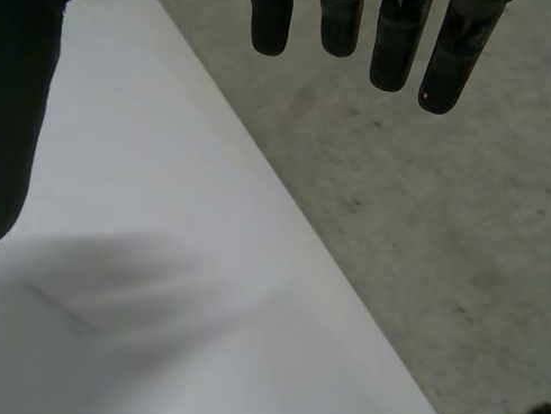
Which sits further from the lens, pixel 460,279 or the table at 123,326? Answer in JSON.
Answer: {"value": "pixel 460,279"}
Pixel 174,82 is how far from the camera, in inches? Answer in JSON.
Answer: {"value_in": 21.8}
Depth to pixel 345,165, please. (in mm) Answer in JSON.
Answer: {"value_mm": 672}
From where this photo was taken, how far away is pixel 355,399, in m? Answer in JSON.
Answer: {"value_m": 0.413}
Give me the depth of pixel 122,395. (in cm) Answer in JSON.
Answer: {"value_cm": 20.2}
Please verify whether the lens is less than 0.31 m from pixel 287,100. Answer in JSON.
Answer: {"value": false}
